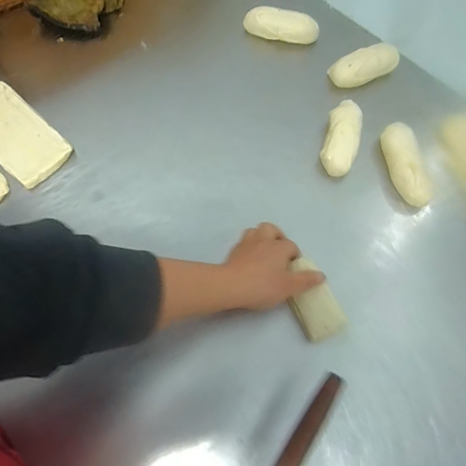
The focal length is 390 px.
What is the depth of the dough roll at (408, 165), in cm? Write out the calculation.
Opposite edges: (391, 123), (419, 208)
True size: about 12.7 cm
Size in pixels = sqrt((419 - 391)^2 + (208 - 123)^2) = 89 px
Distance from the camera = focal length * true size / size in pixels = 390 * 12.7 / 89 = 55.7 cm
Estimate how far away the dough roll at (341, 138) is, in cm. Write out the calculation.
Opposite edges: (351, 100), (332, 177)
True size: about 11.6 cm
Size in pixels = sqrt((351 - 332)^2 + (177 - 100)^2) = 79 px
Distance from the camera = focal length * true size / size in pixels = 390 * 11.6 / 79 = 57.3 cm
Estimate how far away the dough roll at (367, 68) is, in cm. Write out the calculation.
Opposite edges: (330, 79), (397, 49)
True size: about 11.8 cm
Size in pixels = sqrt((397 - 330)^2 + (79 - 49)^2) = 73 px
Distance from the camera = focal length * true size / size in pixels = 390 * 11.8 / 73 = 63.0 cm
